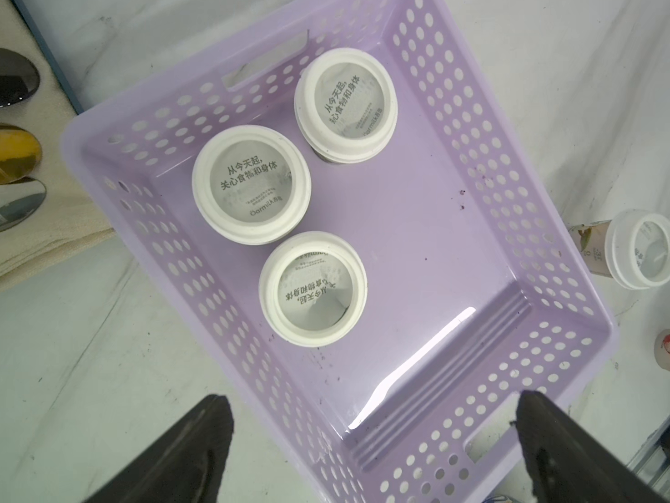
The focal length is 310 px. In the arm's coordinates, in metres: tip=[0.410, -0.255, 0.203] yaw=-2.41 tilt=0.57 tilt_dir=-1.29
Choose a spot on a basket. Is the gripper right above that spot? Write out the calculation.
Basket: pixel (384, 410)
Spot straight below the gripper: (318, 321)
Gap right in the image ≈ 0.071 m
Gap up in the image ≈ -0.100 m
Image right, in the arm's axes = (cos(yaw), sin(yaw)) = (cos(-2.41), sin(-2.41)) = (-0.744, -0.668)
Image up, in the arm's axes = (-sin(yaw), cos(yaw)) = (0.668, -0.744)
Move = gap right × image right + gap up × image up = 0.071 × (-0.744, -0.668) + (-0.100) × (0.668, -0.744) = (-0.120, 0.027) m
New position = tip + move = (0.410, -0.255) + (-0.120, 0.027) = (0.290, -0.228) m
Length of the move = √((-0.120)² + 0.027²) = 0.123 m
Lined up (within 0.02 m)? 0.123 ≥ 0.02, so no
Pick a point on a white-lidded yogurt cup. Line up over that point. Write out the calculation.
White-lidded yogurt cup: pixel (251, 174)
Spot straight below the gripper: (318, 321)
Gap right in the image ≈ -0.042 m
Gap up in the image ≈ 0.088 m
Image right, in the arm's axes = (cos(yaw), sin(yaw)) = (cos(-2.41), sin(-2.41)) = (-0.744, -0.668)
Image up, in the arm's axes = (-sin(yaw), cos(yaw)) = (0.668, -0.744)
Move = gap right × image right + gap up × image up = -0.042 × (-0.744, -0.668) + 0.088 × (0.668, -0.744) = (0.090, -0.037) m
New position = tip + move = (0.410, -0.255) + (0.090, -0.037) = (0.500, -0.292) m
Length of the move = √(0.090² + (-0.037)²) = 0.097 m
Lined up to begin with (within 0.02 m)? 0.097 ≥ 0.02, so no
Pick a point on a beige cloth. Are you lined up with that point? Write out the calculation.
Beige cloth: pixel (45, 236)
Spot straight below the gripper: (318, 321)
Gap right in the image ≈ -0.168 m
Gap up in the image ≈ 0.052 m
Image right, in the arm's axes = (cos(yaw), sin(yaw)) = (cos(-2.41), sin(-2.41)) = (-0.744, -0.668)
Image up, in the arm's axes = (-sin(yaw), cos(yaw)) = (0.668, -0.744)
Move = gap right × image right + gap up × image up = -0.168 × (-0.744, -0.668) + 0.052 × (0.668, -0.744) = (0.160, 0.074) m
New position = tip + move = (0.410, -0.255) + (0.160, 0.074) = (0.570, -0.181) m
Length of the move = √(0.160² + 0.074²) = 0.176 m
Lined up (within 0.02 m)? 0.176 ≥ 0.02, so no
